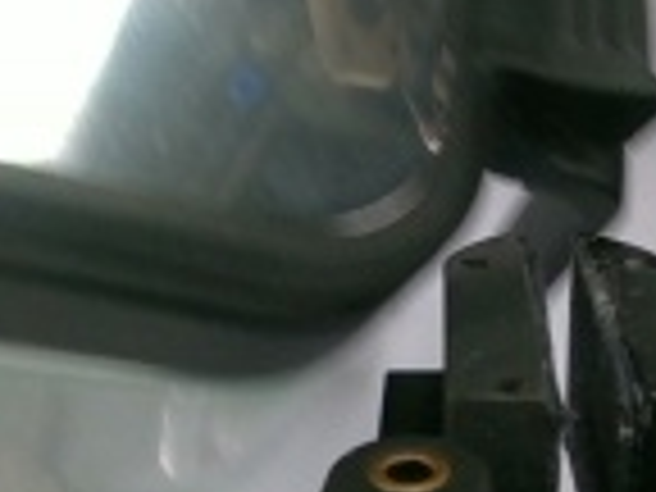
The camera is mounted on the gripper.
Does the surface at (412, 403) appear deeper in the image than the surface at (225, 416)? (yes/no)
No
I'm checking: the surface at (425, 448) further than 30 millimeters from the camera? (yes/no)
Yes
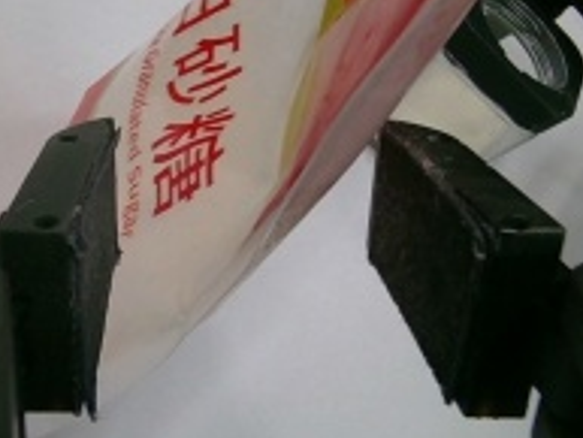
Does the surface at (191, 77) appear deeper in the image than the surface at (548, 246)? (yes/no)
Yes
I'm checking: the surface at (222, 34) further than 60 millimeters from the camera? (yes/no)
Yes
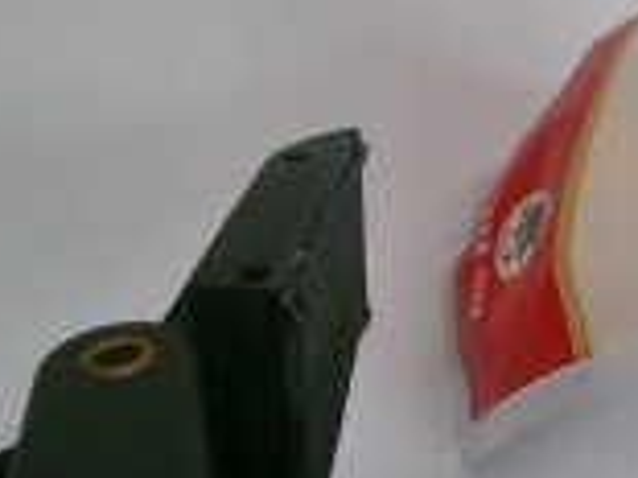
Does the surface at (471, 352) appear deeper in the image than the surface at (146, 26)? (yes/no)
No
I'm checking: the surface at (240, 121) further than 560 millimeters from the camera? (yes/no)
No
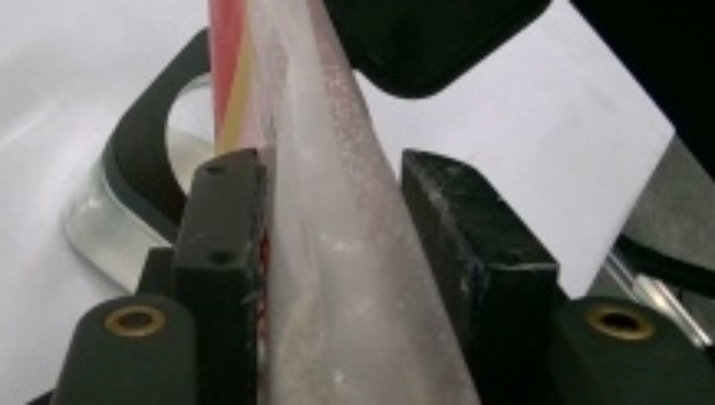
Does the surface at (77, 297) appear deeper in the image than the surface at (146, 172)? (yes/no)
Yes
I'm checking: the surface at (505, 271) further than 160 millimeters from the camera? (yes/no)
No
